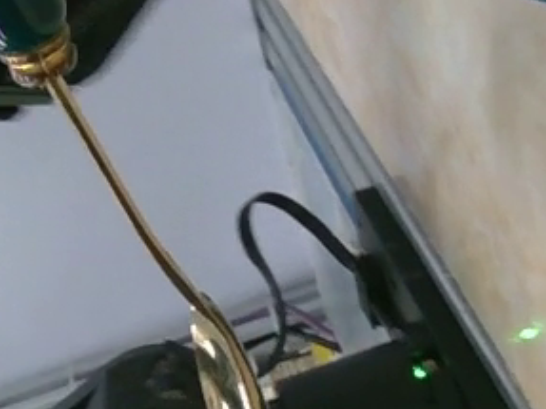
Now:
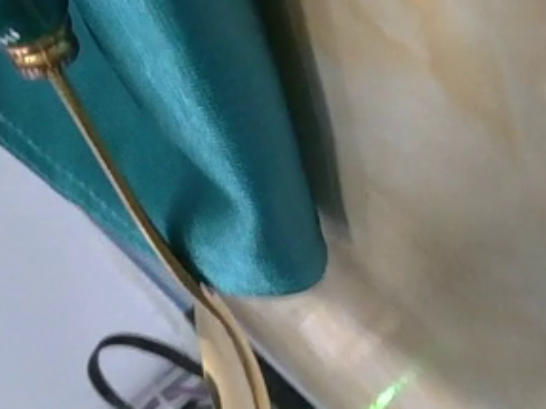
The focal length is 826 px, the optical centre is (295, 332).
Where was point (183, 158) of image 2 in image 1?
out of view
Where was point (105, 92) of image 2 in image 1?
out of view
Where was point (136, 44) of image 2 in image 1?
out of view
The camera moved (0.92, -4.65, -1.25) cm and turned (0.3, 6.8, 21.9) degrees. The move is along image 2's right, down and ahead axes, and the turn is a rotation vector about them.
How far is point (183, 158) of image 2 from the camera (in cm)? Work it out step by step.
Same point in image 1: out of view, so can't triangulate
Depth ≈ 10.5 cm
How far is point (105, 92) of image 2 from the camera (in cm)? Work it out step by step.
Same point in image 1: out of view, so can't triangulate
Depth ≈ 11.1 cm
